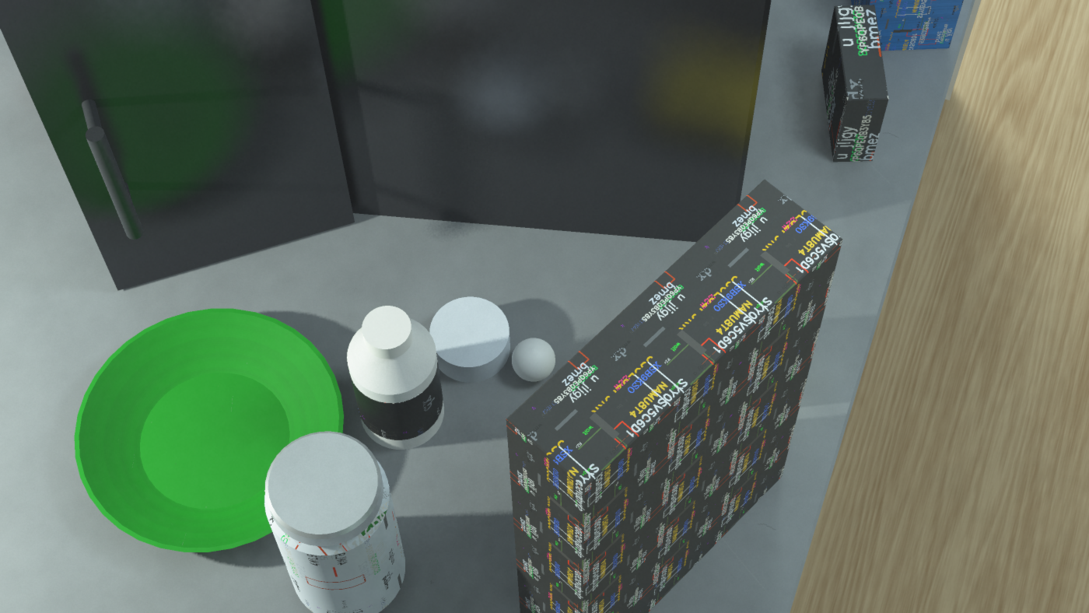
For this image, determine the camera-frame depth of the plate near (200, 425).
Roughly 46.8 inches.
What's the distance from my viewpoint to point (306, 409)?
Maybe 46.7 inches.
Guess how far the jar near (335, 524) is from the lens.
Around 39.6 inches.
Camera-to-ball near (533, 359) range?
46.6 inches from the camera.
